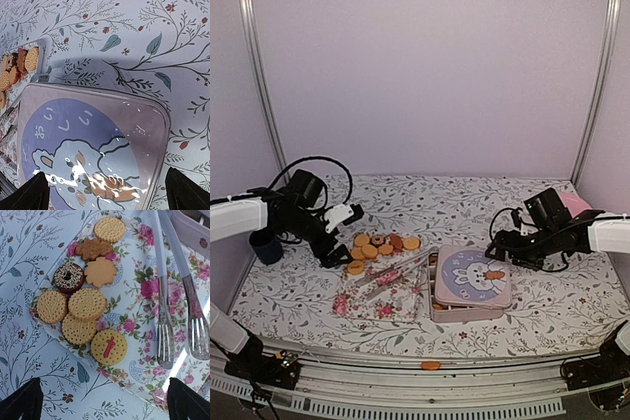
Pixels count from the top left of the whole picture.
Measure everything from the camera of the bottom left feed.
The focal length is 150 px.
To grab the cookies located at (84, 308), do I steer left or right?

left

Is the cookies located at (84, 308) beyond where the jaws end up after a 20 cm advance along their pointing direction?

No.

